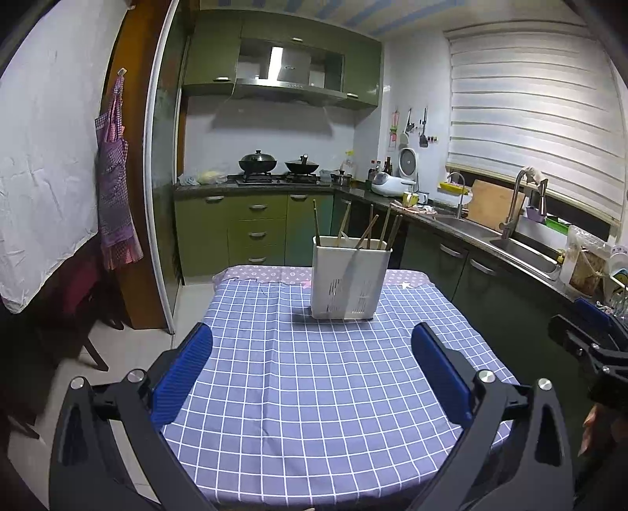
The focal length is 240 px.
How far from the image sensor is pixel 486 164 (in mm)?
1214

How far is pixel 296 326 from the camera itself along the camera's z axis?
461mm

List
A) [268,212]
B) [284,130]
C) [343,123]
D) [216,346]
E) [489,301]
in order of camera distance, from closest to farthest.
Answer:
[216,346] → [489,301] → [268,212] → [284,130] → [343,123]

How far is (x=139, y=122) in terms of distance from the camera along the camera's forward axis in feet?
2.74

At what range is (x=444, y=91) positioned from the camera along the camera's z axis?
52.63 inches

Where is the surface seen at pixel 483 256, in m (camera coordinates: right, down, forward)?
(0.695, -0.007, 0.796)

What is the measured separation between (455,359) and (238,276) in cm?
60.1

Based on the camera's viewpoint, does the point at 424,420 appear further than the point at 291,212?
No

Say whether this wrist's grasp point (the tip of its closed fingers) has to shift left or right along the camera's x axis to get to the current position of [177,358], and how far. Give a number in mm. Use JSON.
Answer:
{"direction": "left", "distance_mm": 53}

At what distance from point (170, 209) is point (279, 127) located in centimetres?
128.2

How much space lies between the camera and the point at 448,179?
5.108 feet

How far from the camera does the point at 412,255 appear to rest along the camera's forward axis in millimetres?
1213

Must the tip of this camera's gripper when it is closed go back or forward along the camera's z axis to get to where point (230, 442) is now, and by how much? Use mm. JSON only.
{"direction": "forward", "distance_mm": 94}

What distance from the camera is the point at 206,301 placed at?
1.70m

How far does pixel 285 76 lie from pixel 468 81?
150.6 cm

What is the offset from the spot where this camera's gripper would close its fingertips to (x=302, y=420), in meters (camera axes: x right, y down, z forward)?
(-0.012, 0.182, 0.141)

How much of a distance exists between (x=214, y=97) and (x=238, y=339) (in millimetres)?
2242

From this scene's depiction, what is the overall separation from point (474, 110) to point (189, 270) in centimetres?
253.2

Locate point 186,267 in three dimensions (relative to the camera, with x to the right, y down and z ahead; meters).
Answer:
(-1.025, 0.077, 1.793)

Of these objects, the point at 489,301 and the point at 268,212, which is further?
the point at 268,212

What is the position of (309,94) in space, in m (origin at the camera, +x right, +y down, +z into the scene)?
(-0.012, -1.401, 1.731)

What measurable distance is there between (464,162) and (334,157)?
138.8 centimetres

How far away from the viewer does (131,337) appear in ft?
3.89

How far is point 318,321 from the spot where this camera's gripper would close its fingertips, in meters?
0.36

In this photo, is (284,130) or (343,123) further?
(343,123)

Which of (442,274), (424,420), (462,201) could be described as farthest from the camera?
(462,201)

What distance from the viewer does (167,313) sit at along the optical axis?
4.074 ft
